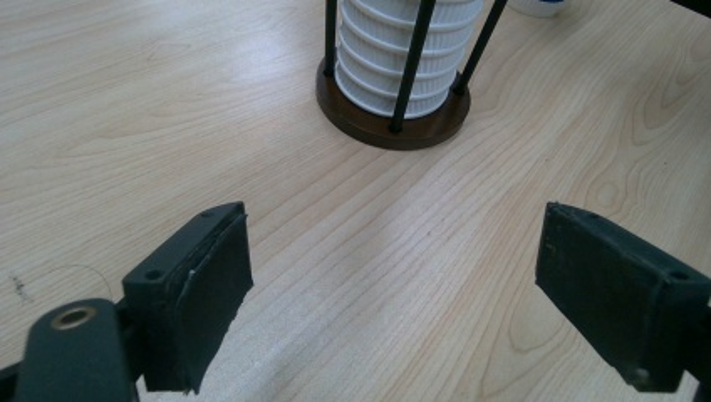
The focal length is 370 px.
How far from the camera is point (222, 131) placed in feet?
0.726

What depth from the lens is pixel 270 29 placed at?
0.944 ft

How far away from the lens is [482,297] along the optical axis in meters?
0.182

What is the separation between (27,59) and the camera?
0.235 meters

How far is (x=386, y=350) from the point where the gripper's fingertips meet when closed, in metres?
0.076

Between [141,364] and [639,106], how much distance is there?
1.223ft

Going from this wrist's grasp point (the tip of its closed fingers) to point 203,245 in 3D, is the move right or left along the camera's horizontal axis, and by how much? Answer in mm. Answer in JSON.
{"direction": "left", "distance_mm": 42}

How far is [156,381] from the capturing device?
0.069m

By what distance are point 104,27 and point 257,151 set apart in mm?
165

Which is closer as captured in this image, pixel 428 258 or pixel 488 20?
pixel 428 258

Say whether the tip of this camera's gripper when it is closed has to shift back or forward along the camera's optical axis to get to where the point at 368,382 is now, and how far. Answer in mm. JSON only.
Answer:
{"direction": "forward", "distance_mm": 40}

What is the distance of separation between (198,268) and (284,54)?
235 mm

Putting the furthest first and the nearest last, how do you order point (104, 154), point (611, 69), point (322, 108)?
point (611, 69)
point (322, 108)
point (104, 154)

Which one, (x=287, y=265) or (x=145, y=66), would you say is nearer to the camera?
(x=287, y=265)

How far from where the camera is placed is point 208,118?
0.226 m

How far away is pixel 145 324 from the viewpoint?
0.065m

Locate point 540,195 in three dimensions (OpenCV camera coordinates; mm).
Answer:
(115, -4, 226)

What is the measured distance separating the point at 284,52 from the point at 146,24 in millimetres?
106

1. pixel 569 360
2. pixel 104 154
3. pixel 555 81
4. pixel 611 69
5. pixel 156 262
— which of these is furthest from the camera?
pixel 611 69

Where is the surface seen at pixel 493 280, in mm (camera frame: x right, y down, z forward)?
(71, 41, 188)

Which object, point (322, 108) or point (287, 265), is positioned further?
point (322, 108)

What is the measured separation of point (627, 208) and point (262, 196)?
0.742 ft

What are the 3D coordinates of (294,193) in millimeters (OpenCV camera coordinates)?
(-34, -4, 203)

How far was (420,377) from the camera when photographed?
0.157m

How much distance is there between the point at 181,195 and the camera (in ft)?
0.632

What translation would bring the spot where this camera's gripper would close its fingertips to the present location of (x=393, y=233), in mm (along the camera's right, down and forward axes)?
(10, 10, 83)
